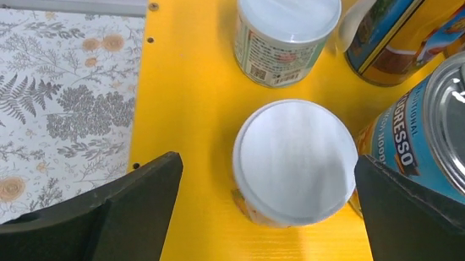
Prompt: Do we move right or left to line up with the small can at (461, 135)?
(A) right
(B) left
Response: (A) right

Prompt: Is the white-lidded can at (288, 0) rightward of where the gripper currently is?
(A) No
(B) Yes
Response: (B) Yes

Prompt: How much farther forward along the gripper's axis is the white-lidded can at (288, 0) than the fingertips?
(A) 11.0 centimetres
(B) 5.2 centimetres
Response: (A) 11.0 centimetres

